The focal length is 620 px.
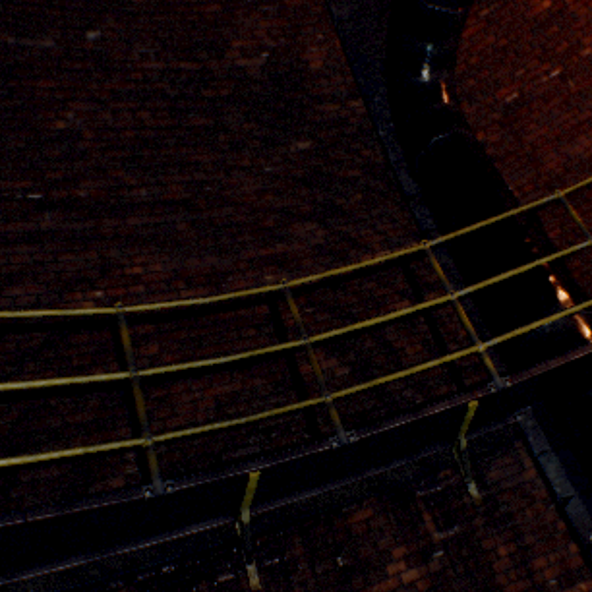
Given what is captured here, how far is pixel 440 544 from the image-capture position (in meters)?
4.76

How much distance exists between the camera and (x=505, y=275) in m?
4.56

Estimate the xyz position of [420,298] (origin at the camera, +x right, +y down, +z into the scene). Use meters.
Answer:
(1.22, 0.03, 5.81)

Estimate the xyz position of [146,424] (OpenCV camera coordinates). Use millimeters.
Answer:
(-878, 780, 3837)

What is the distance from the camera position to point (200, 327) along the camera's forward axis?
18.1ft

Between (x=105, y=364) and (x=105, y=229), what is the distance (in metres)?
1.22

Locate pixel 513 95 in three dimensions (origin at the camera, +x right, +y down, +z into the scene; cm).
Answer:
(225, -204, 616)

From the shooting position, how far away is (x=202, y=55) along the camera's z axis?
6195 millimetres

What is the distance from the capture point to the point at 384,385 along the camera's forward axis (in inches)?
214

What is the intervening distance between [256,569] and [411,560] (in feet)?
3.90

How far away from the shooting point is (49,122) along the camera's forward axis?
568 centimetres

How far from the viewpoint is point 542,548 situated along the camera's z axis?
15.3 ft

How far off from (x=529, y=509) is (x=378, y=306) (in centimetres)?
220

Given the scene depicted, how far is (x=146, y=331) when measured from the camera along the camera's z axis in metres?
5.37

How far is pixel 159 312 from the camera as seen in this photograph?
5.47 meters

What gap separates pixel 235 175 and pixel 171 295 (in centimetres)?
135

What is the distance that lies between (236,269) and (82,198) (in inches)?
57.0
